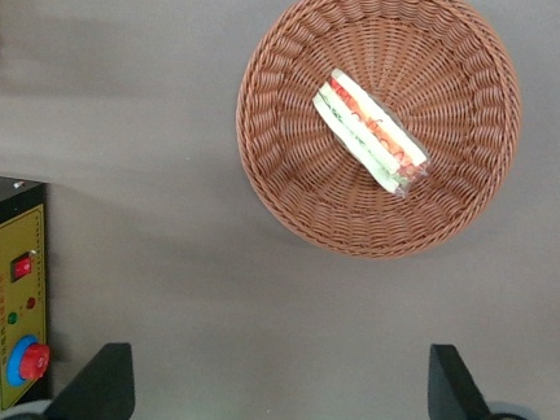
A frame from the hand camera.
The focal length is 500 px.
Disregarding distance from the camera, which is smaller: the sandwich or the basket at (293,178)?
The sandwich.

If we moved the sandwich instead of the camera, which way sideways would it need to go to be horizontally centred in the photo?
Left.

